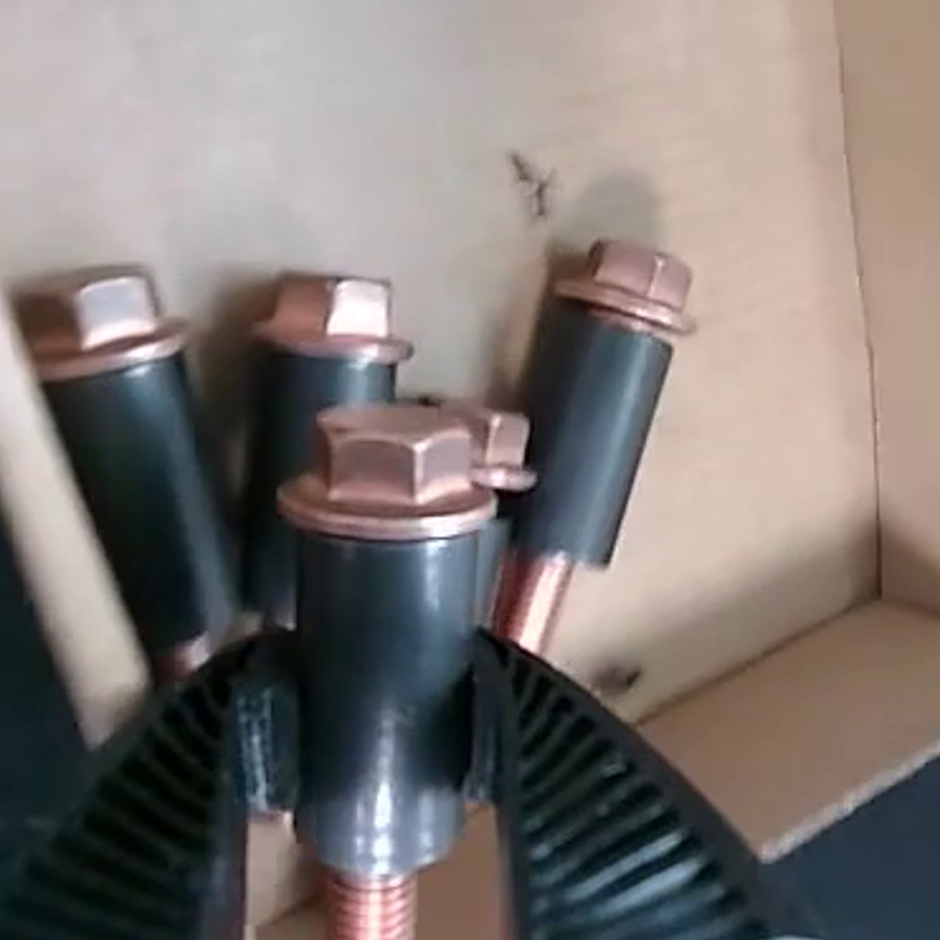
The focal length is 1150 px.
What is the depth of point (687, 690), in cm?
22.3
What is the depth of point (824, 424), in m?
0.23
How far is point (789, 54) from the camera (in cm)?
20.6
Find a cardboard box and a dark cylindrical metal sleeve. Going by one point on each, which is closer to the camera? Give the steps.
Cardboard box: at (806, 79), depth ≈ 20.9 cm
Dark cylindrical metal sleeve: at (383, 606), depth ≈ 11.5 cm
Comparison: 11.5 < 20.9
Answer: dark cylindrical metal sleeve
